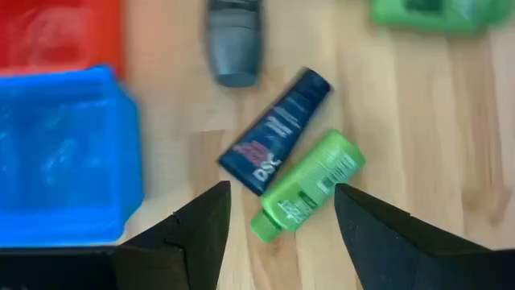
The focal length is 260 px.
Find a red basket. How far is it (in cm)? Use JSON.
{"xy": [59, 33], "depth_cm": 23.8}
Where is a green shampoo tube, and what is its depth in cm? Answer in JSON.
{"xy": [333, 161], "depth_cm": 20.0}
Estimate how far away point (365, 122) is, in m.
0.22
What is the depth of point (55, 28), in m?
0.24
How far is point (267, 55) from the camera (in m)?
0.23
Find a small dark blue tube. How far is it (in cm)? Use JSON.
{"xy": [253, 159], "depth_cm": 21.8}
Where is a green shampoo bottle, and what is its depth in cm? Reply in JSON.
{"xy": [455, 16], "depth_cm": 20.1}
